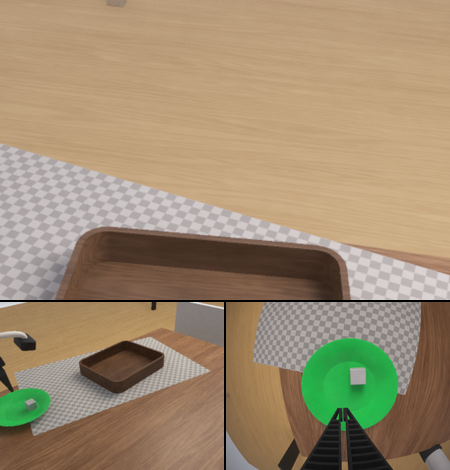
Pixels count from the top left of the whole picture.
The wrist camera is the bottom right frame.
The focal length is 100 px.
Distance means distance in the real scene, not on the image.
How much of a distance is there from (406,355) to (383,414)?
0.380 ft

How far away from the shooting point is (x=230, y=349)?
1.052m

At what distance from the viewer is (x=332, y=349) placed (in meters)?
0.152

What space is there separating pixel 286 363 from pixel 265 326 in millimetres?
109

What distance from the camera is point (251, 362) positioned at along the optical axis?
106.2cm

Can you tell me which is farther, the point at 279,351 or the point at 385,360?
the point at 279,351

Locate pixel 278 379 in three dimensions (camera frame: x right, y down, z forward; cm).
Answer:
(-70.1, -6.8, 108.3)

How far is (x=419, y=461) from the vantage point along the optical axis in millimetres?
1335

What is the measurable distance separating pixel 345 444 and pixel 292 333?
10.66 inches

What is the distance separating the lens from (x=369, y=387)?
175 millimetres

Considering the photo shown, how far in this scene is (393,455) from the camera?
0.230 m

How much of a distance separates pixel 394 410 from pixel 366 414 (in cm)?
6.3

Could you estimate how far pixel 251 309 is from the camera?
0.834 m

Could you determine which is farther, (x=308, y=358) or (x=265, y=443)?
(x=265, y=443)

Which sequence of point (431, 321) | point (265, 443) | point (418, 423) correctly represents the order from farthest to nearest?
point (265, 443)
point (418, 423)
point (431, 321)

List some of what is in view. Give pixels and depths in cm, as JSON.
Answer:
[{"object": "plate", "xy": [336, 388], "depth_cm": 18.2}, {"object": "block", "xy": [357, 376], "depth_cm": 14.8}]

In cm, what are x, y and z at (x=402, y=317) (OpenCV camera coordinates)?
(11.9, -12.5, 13.4)

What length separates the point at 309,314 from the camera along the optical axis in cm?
15.2
